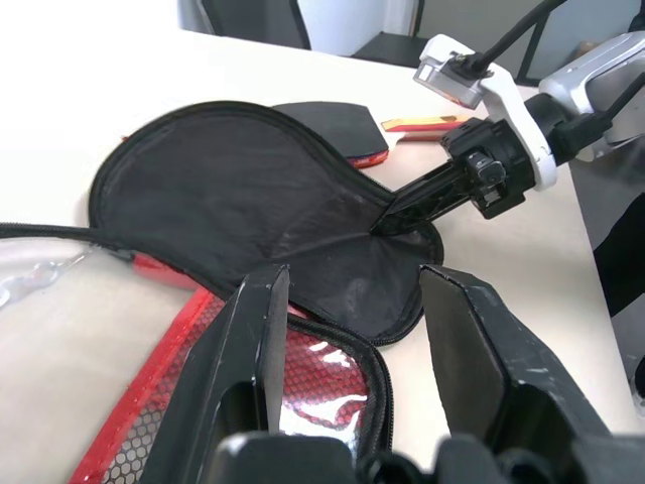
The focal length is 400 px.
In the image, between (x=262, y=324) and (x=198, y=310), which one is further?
(x=198, y=310)

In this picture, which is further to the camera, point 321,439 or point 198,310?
point 198,310

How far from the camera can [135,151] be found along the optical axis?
0.300 metres

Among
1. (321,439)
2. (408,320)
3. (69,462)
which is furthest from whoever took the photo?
(408,320)

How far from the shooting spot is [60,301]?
236 millimetres

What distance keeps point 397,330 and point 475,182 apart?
0.101 m

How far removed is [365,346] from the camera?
20.4 cm

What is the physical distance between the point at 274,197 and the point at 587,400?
0.837ft

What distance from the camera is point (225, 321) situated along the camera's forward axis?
72mm

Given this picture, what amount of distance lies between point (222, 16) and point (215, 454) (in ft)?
3.107

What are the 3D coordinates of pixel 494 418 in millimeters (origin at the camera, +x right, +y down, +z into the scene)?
(29, 29, 65)

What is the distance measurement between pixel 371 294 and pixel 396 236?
56mm

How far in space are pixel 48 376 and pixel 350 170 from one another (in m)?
0.239

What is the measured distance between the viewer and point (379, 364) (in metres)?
0.196

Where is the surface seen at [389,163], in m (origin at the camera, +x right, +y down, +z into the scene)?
(0.066, -0.080, 0.391)

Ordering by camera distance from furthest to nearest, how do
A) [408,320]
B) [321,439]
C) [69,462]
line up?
[408,320] > [69,462] > [321,439]

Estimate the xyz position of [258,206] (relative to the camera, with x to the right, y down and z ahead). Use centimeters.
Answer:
(-4.6, -2.8, 28.9)

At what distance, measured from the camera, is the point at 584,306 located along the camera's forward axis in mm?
271

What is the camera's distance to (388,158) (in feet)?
1.311

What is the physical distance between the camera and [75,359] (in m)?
0.212

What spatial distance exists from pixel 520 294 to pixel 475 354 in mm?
234

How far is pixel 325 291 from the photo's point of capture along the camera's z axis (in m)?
0.248

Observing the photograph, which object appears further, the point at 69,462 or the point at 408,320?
the point at 408,320
